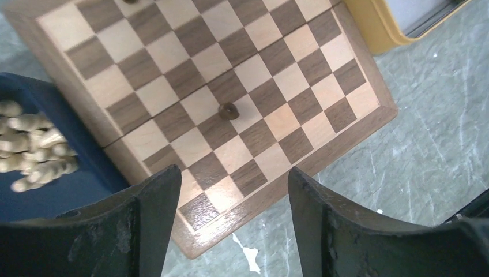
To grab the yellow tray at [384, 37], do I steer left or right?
Right, that's it.
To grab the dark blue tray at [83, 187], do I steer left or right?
Left, that's it.
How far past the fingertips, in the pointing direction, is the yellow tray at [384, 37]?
Still 17.0 centimetres.
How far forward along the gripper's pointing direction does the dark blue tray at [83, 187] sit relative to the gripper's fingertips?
Around 4.0 centimetres forward.
